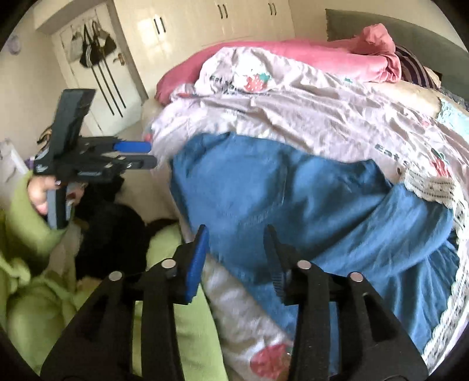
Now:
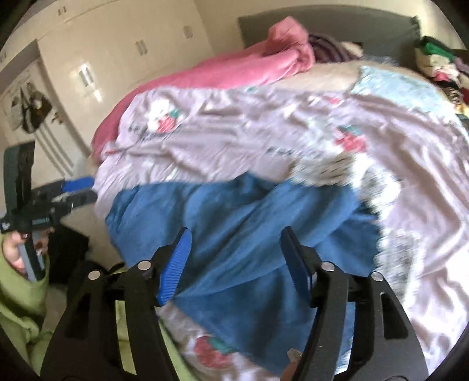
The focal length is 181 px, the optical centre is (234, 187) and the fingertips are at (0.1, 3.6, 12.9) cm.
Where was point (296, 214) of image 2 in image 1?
[413, 222]
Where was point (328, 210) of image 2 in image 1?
[436, 227]
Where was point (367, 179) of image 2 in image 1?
[459, 210]
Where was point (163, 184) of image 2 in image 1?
[263, 140]
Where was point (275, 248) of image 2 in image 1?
[396, 252]
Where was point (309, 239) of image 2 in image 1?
[422, 251]
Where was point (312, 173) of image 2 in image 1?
[419, 186]
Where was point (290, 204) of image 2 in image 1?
[409, 209]
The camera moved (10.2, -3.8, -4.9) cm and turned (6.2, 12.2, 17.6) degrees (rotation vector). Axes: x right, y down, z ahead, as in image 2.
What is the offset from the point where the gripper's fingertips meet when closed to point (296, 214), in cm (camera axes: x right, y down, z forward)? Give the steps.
Same point in image 1: (413, 222)
Lens distortion: too large to triangulate
Depth ~ 21.5 cm
Right of the camera ~ 7.7 cm
Down from the camera ~ 3.5 cm
From the fingertips = (right, down, depth) - fingertips = (7.7, 3.5, 21.5) - (0.1, 3.6, 12.9) = (7.6, -0.1, 8.6) cm
If I closed now, would that point be between the fingertips? no
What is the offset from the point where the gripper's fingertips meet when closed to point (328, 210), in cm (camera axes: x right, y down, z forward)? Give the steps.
Same point in image 1: (436, 227)
Lens distortion: too large to triangulate
Depth ~ 19.4 cm
Right of the camera ~ 11.3 cm
Down from the camera ~ 2.8 cm
From the fingertips = (right, down, depth) - fingertips = (11.3, 2.8, 19.4) - (0.1, 3.6, 12.9) = (11.2, -0.8, 6.5) cm
If I closed now, would that point be between the fingertips? no
